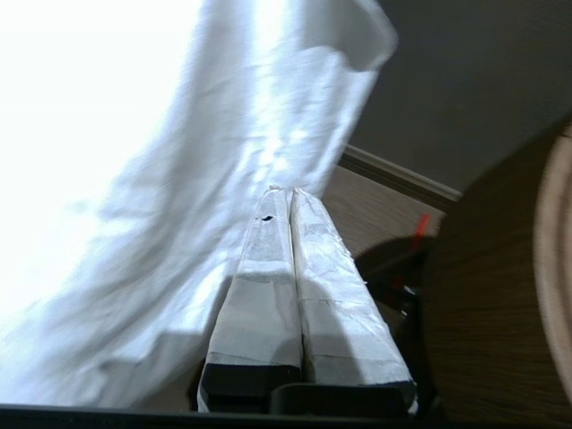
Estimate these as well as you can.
Based on this photo, what's the distance between the spot at [59, 108] and the spot at [280, 51]? In cm, please. Leave out the unit.
Answer: 11
Estimate the camera's range to the spot at [82, 309]. In cm, please. Leave out the unit.
Answer: 15
Give an estimate of the distance between the spot at [215, 366] and the spot at [415, 164]. In cm, please. Leave out the unit.
Answer: 84
The spot at [280, 51] or the spot at [59, 108]: which one is farther away from the camera?
Answer: spot at [280, 51]
Can you tell how far the spot at [487, 198] is from the camera? In cm, please. Leave out the unit.
Answer: 33
Can you tell if the spot at [101, 264] is more than 40 cm away from the camera? True or false?
Answer: false
